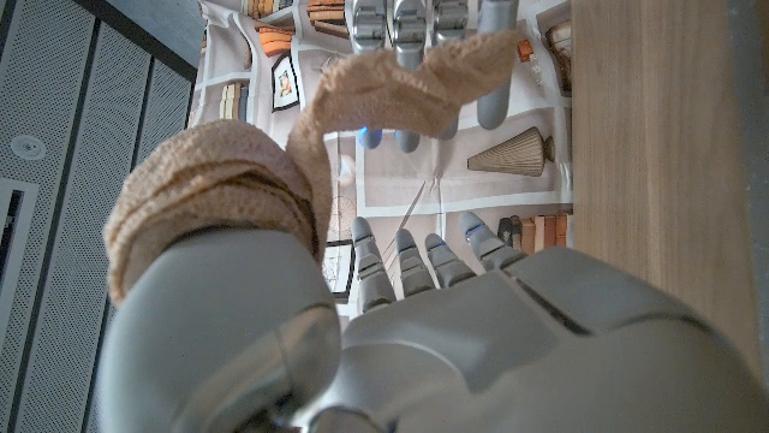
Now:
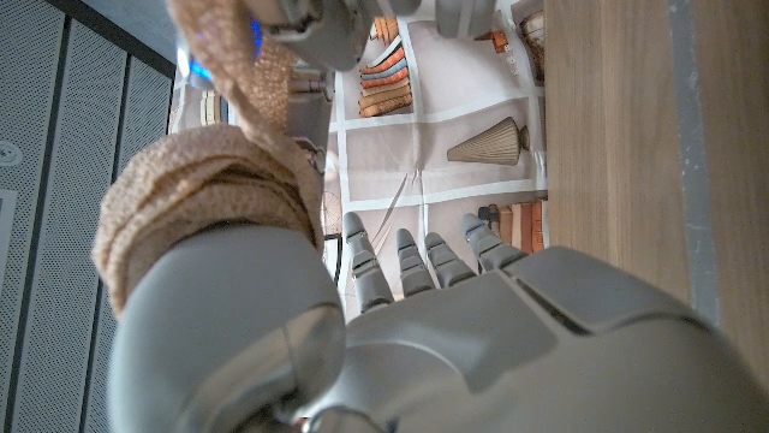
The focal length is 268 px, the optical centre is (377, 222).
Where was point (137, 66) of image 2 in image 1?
[160, 69]
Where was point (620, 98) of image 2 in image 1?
[665, 107]
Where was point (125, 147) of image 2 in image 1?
[143, 147]
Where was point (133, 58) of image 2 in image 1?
[157, 61]
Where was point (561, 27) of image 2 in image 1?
[593, 35]
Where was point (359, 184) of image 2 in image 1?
[375, 190]
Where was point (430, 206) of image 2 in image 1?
[448, 215]
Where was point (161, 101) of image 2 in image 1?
[181, 104]
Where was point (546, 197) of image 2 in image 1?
[571, 211]
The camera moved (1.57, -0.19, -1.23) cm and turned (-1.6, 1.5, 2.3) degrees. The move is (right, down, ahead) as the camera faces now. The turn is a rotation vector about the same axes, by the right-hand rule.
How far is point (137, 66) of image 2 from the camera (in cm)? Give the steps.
Same point in image 1: (160, 69)
Lens distortion: small, but non-square pixels can throw off triangulation
Depth by eye ~ 123.6 cm
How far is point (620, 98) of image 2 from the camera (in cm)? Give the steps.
Same point in image 1: (665, 107)
Lens distortion: small, but non-square pixels can throw off triangulation
Depth by eye ~ 26.6 cm
